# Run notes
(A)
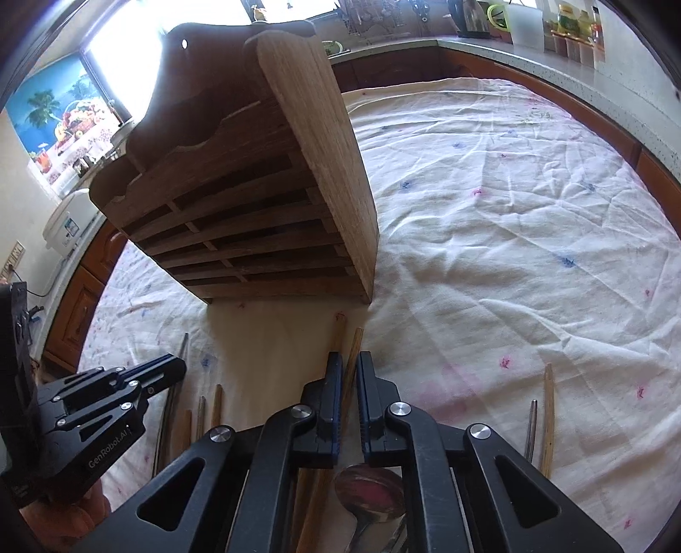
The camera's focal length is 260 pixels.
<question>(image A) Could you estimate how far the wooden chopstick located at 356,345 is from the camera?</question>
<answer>0.14 m</answer>
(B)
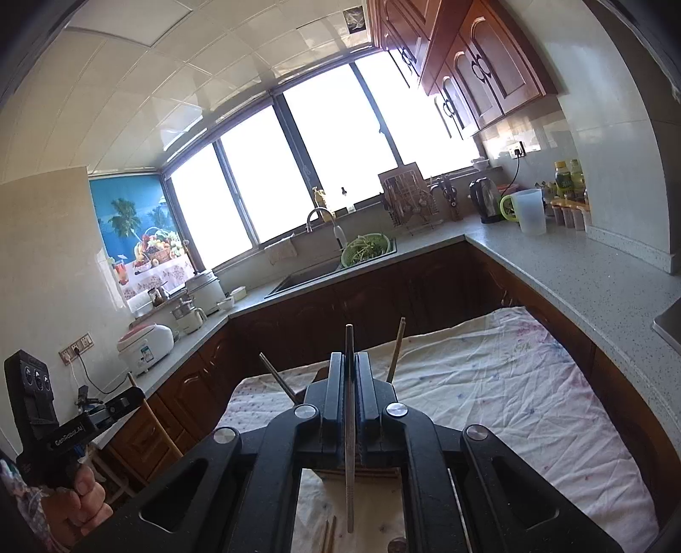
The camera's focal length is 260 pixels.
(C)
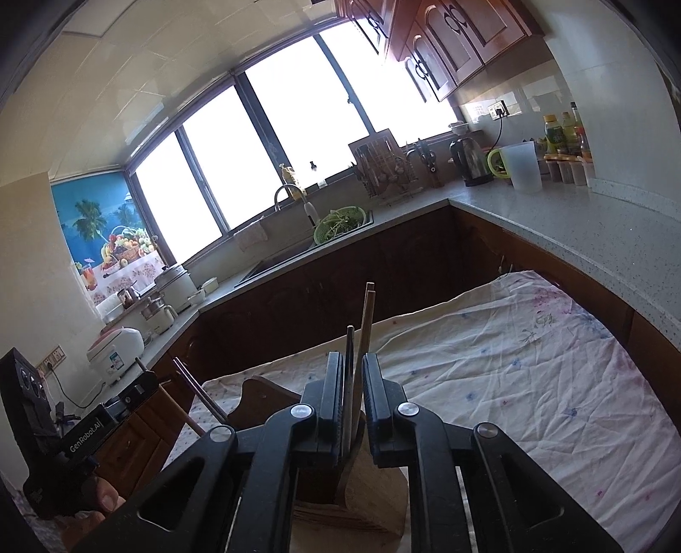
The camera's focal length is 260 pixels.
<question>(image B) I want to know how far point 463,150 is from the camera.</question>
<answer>1.59 m</answer>
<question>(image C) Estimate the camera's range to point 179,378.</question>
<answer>1.04 m</answer>
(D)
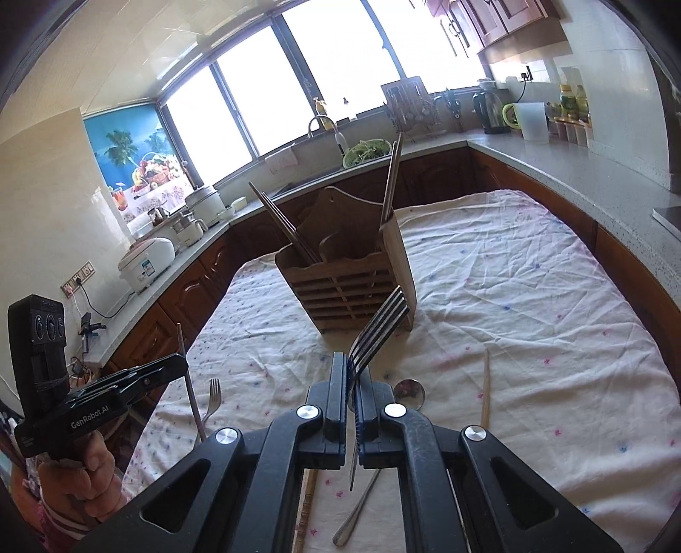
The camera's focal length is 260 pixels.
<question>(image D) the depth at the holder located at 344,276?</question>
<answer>0.30 m</answer>
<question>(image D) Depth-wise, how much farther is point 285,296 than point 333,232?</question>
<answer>0.20 m</answer>
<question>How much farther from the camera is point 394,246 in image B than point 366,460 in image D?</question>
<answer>1.34 m</answer>
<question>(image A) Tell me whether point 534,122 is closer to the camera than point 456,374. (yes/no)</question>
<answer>no</answer>
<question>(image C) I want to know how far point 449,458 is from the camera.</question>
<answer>0.05 m</answer>
